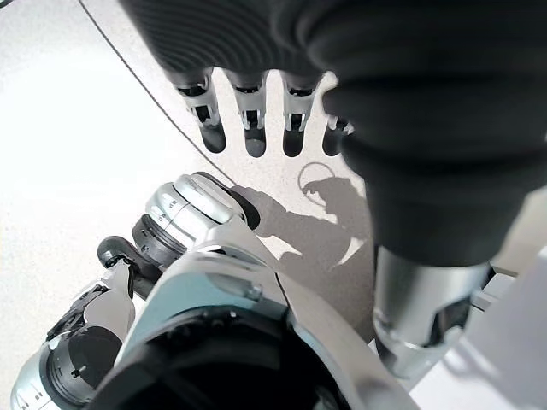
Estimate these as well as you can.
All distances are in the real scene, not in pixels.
Please give distance of the spot at 62,116 from the spot at 322,256. Answer: About 69 cm, straight-line.
If I'm looking through this camera, how far away is the spot at 89,26? Answer: I'd estimate 54 cm.
I need the actual distance from the spot at 59,78 to the spot at 89,26, not the on-screen one. Answer: 12 cm
